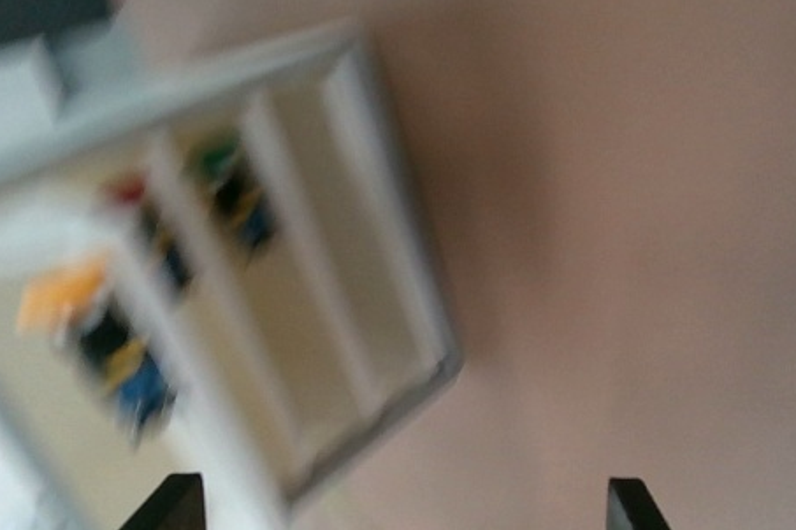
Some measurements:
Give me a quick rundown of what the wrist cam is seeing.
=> The frame is blurry and tilted, with a pale divided tray or shelf unit on the left holding a few small colorful items. The right side is mostly a plain pinkish-tan surface. Two dark gripper tips poke in at the bottom edge.
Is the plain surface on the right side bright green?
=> No, it's pinkish-tan.
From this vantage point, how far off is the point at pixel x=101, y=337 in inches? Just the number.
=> 14.7
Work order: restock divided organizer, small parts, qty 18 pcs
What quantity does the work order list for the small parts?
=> The work order lists 18 pcs.
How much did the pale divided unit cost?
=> Can't tell its price from a photo.
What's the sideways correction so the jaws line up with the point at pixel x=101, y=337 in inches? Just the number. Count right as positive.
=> -7.1
